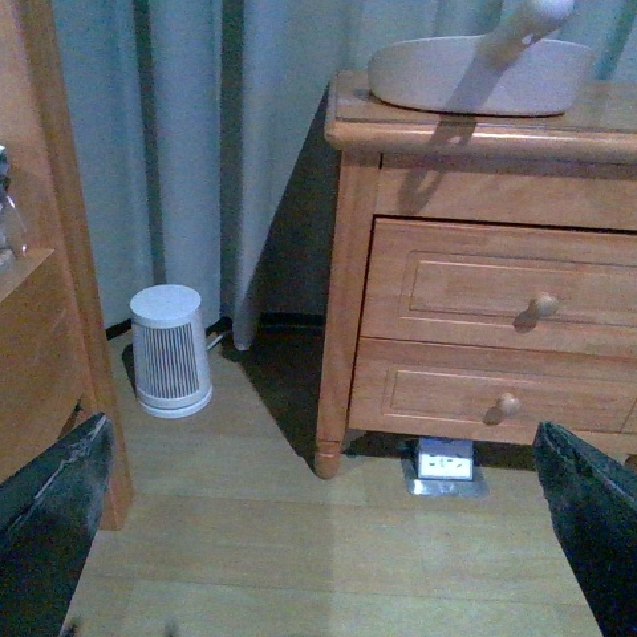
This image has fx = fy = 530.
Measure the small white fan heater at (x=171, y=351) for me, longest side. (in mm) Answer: 221 mm.
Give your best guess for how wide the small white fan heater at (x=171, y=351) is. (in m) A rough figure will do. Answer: 0.12 m.
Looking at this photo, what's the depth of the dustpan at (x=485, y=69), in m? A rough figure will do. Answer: 0.48 m.
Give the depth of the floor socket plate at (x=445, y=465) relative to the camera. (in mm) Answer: 735 mm.
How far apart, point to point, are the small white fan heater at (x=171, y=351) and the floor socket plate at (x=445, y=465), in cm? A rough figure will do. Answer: 44 cm.
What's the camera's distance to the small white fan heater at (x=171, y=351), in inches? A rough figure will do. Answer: 33 in.
